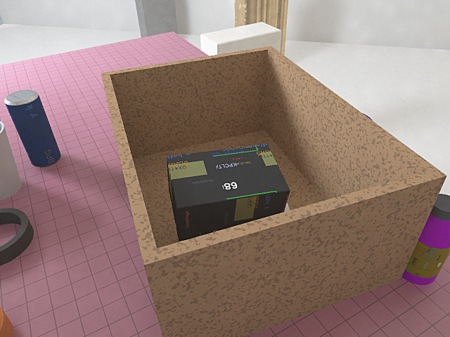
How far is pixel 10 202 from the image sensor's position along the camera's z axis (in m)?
0.60

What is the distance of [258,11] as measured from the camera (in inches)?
100.31

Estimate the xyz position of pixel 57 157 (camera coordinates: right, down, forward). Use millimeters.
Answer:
(-311, -20, 678)

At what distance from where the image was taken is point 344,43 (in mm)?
3340

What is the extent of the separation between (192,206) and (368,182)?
9.02 inches

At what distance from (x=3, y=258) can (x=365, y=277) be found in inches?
18.49

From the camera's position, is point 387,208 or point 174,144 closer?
point 387,208

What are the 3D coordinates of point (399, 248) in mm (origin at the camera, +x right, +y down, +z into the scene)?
(198, 91, 415)

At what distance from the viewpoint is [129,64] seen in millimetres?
1055

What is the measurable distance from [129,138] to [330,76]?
2.43 metres

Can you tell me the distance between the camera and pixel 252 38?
1529 mm

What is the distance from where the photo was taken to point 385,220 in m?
0.37

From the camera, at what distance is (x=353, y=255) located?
388 mm

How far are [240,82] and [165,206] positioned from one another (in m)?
0.26

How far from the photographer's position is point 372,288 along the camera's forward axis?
452 millimetres

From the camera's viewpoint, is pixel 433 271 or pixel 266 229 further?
pixel 433 271

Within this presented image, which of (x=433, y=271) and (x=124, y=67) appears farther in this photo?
(x=124, y=67)
